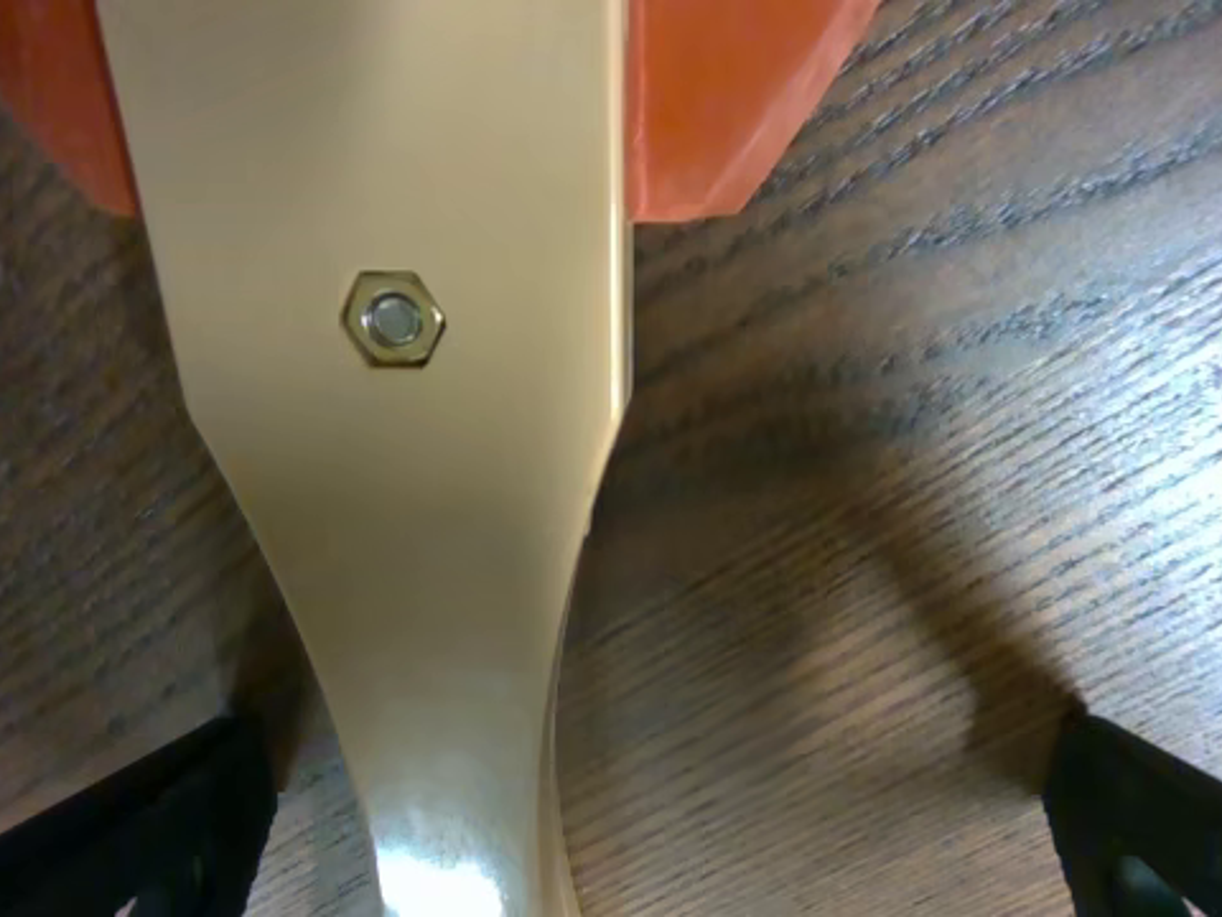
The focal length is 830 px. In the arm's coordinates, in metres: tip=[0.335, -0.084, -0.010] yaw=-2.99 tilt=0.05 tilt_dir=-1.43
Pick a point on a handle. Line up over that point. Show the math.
Handle: pixel (400, 383)
Where the gripper would land: (655, 745)
Gap right in the picture ≈ -0.019 m
Gap up in the picture ≈ 0.049 m
Picture right, in the arm's axes = (cos(yaw), sin(yaw)) = (cos(-2.99), sin(-2.99)) = (-0.989, -0.151)
Picture up, in the arm's axes = (-sin(yaw), cos(yaw)) = (0.151, -0.989)
Move = gap right × picture right + gap up × picture up = -0.019 × (-0.989, -0.151) + 0.049 × (0.151, -0.989) = (0.026, -0.046) m
New position = tip + move = (0.335, -0.084) + (0.026, -0.046) = (0.361, -0.130) m
Distance to move = √(0.026² + (-0.046)²) = 0.053 m
Already lined up (within 0.02 m)? 0.053 ≥ 0.02, so no
